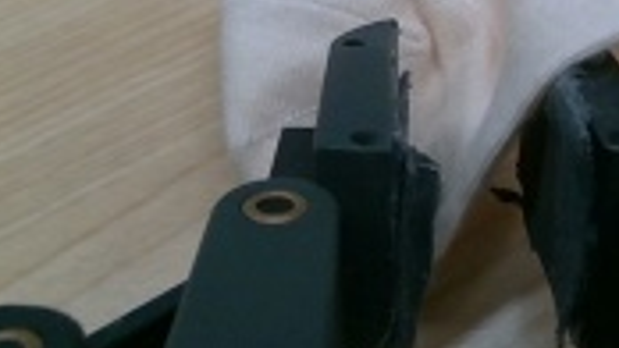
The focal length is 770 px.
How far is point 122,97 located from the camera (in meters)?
0.136

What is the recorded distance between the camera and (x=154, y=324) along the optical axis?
0.073 m

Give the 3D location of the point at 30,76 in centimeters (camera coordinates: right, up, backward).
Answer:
(-4.9, 1.8, -14.1)

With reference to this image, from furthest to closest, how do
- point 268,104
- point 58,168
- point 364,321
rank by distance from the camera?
point 58,168
point 268,104
point 364,321

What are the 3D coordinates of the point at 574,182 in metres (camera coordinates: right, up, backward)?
(0.027, -0.001, -0.078)

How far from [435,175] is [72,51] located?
0.255 feet

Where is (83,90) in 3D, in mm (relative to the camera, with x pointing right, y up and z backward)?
(-39, 15, -138)

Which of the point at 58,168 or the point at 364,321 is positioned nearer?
the point at 364,321

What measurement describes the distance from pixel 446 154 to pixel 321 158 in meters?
0.029

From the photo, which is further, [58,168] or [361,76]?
[58,168]

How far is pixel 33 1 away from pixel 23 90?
2.0 cm

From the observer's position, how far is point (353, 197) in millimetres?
78

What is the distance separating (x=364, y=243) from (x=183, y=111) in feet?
0.201

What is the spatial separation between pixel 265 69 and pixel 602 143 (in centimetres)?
5.5

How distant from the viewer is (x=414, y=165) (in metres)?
0.088

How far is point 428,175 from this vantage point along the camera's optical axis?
9.3 centimetres

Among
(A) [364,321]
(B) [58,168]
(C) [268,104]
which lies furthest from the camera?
(B) [58,168]

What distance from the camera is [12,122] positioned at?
0.137 meters

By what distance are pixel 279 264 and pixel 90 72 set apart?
0.278 feet

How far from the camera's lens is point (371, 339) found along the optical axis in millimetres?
83

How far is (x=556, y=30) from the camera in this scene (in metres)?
0.095

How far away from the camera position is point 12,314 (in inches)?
2.63
